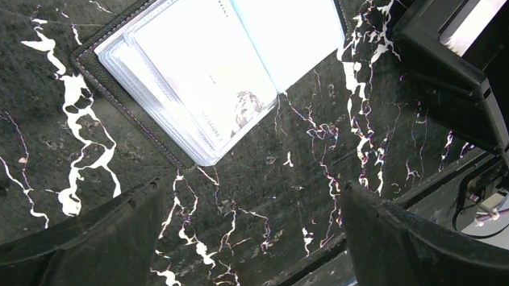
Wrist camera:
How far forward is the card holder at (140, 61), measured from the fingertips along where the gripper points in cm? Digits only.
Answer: 6.1
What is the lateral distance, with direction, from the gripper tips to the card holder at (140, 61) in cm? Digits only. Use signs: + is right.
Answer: -5.6
